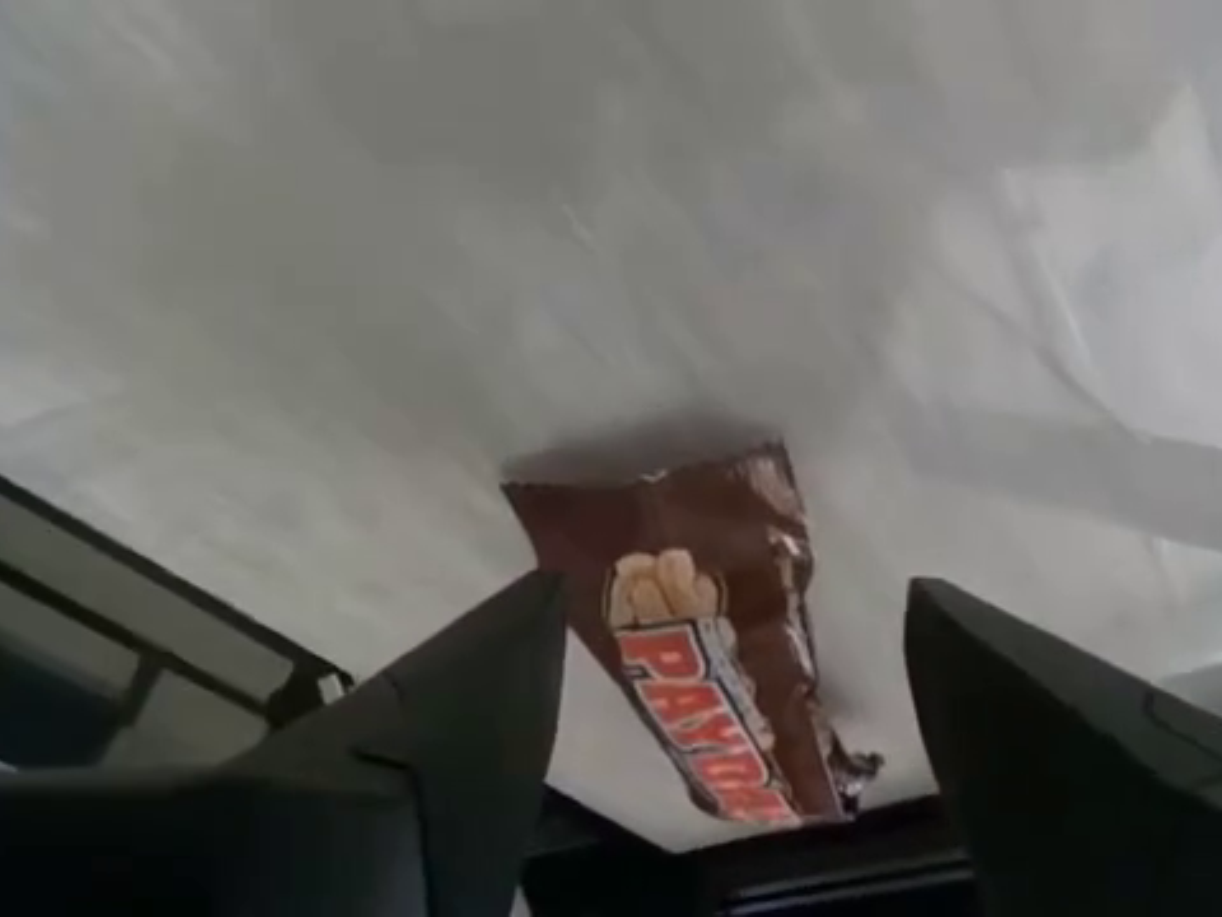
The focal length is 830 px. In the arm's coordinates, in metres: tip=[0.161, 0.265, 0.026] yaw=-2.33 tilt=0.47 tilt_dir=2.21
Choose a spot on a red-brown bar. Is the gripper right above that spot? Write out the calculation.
Red-brown bar: pixel (714, 648)
Going straight down, the gripper lands at: (742, 523)
Error right in the image ≈ -0.003 m
Error up in the image ≈ -0.020 m
Image right, in the arm's axes = (cos(yaw), sin(yaw)) = (cos(-2.33), sin(-2.33)) = (-0.688, -0.725)
Image up, in the arm's axes = (-sin(yaw), cos(yaw)) = (0.725, -0.688)
Move = error right * image right + error up * image up = -0.003 * (-0.688, -0.725) + (-0.020) * (0.725, -0.688) = (-0.012, 0.016) m
Goal = tip + move = (0.161, 0.265) + (-0.012, 0.016) = (0.149, 0.281) m
Distance to move = sqrt((-0.012)^2 + 0.016^2) = 0.02000 m
Lined up (within 0.02 m)? 0.02000 >= 0.02, so no
